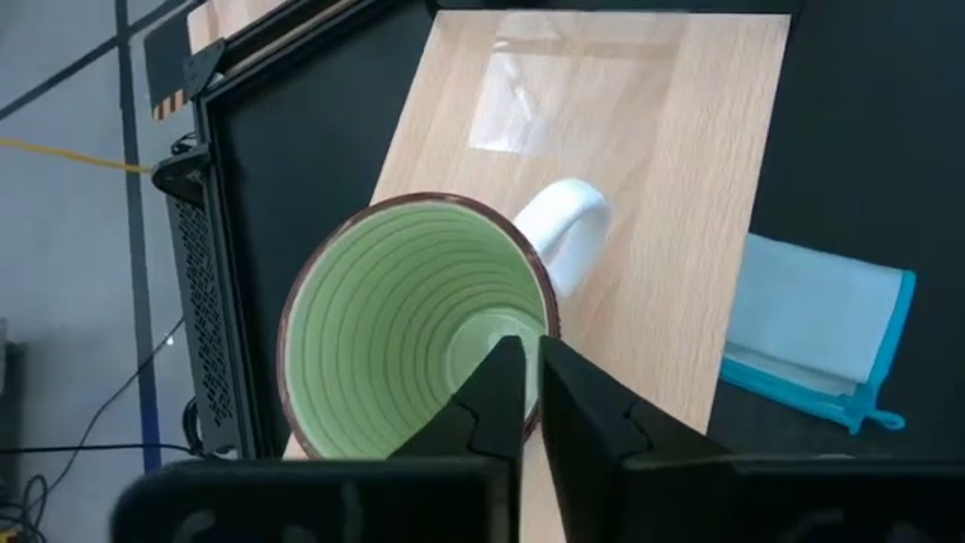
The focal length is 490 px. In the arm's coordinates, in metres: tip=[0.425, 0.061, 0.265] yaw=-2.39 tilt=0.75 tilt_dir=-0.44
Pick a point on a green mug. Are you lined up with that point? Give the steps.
Green mug: pixel (433, 278)
Going straight down, the gripper lands at: (625, 419)
Offset right in the image ≈ -0.044 m
Offset up in the image ≈ 0.037 m
Image right, in the arm's axes = (cos(yaw), sin(yaw)) = (cos(-2.39), sin(-2.39)) = (-0.731, -0.683)
Image up, in the arm's axes = (-sin(yaw), cos(yaw)) = (0.683, -0.731)
Move = offset right * image right + offset up * image up = -0.044 * (-0.731, -0.683) + 0.037 * (0.683, -0.731) = (0.057, 0.003) m
Goal = tip + move = (0.425, 0.061) + (0.057, 0.003) = (0.482, 0.064) m
Distance to move = sqrt(0.057^2 + 0.003^2) = 0.057 m
Lined up (within 0.02 m)? 0.057 >= 0.02, so no
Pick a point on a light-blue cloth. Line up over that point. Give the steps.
Light-blue cloth: pixel (822, 302)
Going straight down, the gripper lands at: (625, 419)
Offset right in the image ≈ 0.131 m
Offset up in the image ≈ 0.069 m
Image right, in the arm's axes = (cos(yaw), sin(yaw)) = (cos(-2.39), sin(-2.39)) = (-0.731, -0.683)
Image up, in the arm's axes = (-sin(yaw), cos(yaw)) = (0.683, -0.731)
Move = offset right * image right + offset up * image up = 0.131 * (-0.731, -0.683) + 0.069 * (0.683, -0.731) = (-0.049, -0.140) m
Goal = tip + move = (0.425, 0.061) + (-0.049, -0.140) = (0.376, -0.079) m
Distance to move = sqrt((-0.049)^2 + (-0.140)^2) = 0.148 m
Already lined up (within 0.02 m)? 0.148 >= 0.02, so no
